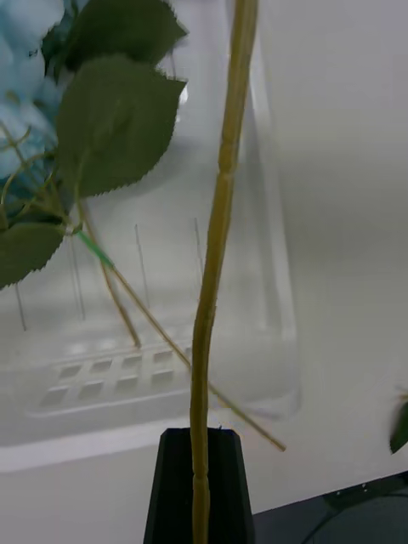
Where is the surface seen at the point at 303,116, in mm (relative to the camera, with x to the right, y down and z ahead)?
(93, -144, 307)

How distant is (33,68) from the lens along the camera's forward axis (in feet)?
0.641

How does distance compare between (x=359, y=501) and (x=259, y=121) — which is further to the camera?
(x=359, y=501)

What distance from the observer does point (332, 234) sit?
317 millimetres

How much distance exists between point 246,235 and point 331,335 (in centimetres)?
13.0

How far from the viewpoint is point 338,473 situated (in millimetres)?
335

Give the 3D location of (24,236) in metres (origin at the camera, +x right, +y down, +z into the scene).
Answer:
(-0.115, -0.023, 0.214)

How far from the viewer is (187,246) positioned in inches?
11.62

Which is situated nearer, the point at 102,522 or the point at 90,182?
the point at 90,182

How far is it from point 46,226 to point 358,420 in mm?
335

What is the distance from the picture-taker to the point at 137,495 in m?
0.319

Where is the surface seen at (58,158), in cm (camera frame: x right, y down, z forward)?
(-9.1, -7.2, 20.9)

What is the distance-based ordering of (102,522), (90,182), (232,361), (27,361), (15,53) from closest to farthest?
(15,53) < (90,182) < (232,361) < (27,361) < (102,522)

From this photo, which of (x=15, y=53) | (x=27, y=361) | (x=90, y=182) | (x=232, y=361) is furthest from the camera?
(x=27, y=361)

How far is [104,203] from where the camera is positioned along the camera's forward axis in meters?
0.286

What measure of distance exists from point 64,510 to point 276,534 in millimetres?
210

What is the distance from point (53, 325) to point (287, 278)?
20.5 centimetres

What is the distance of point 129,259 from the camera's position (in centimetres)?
29.2

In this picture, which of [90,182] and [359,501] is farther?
[359,501]

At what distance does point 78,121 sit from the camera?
0.664 feet

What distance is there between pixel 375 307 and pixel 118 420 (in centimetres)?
26.0

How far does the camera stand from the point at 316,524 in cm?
33.5

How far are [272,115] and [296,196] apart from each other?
78 mm
